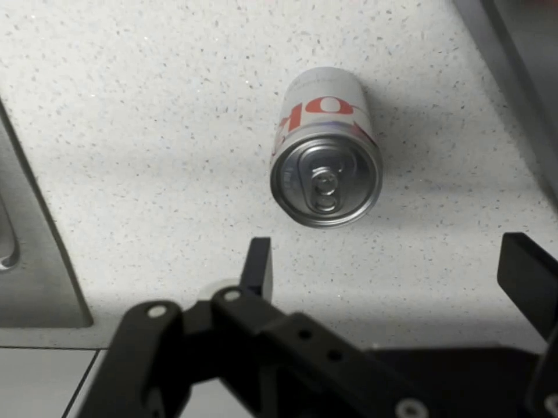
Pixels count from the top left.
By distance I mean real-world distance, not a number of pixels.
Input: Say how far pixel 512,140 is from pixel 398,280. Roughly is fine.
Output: 15 centimetres
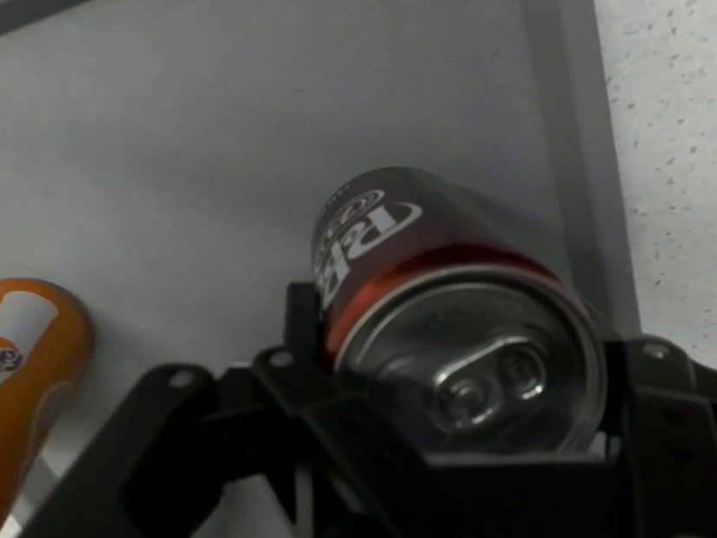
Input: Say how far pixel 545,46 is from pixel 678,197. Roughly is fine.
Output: 9 centimetres
